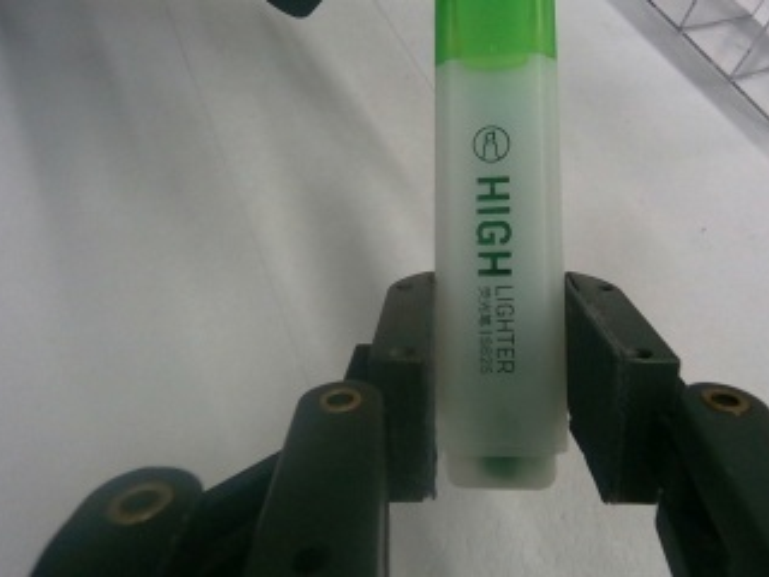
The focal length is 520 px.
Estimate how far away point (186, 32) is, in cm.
21.9
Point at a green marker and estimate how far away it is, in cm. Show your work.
Position in the image: (501, 393)
Opposite edges: (437, 245), (557, 242)
Span in the image = sqrt((557 - 437)**2 + (245 - 242)**2) = 120 px
Real span ~ 2.0 cm
Depth = focal length * real span / span in the image = 520 * 2.0 / 120 = 8.7 cm
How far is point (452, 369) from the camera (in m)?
0.082
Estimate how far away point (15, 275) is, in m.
0.156
